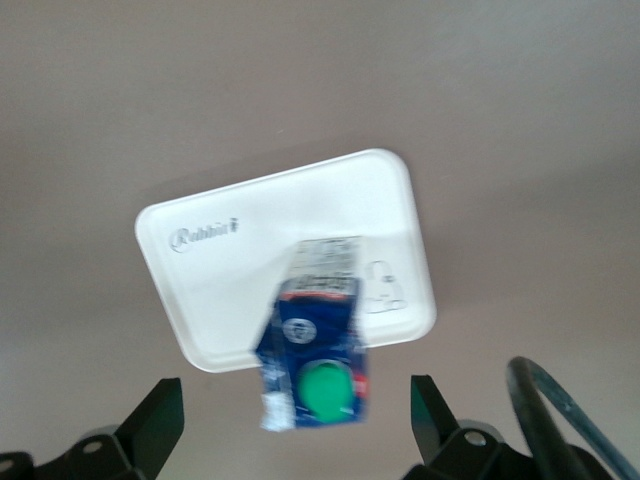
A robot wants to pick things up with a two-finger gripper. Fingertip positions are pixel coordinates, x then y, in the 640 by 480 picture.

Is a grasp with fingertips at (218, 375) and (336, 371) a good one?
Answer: No

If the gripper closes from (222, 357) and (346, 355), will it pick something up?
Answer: No

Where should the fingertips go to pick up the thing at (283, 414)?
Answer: [[251, 355], [378, 348]]

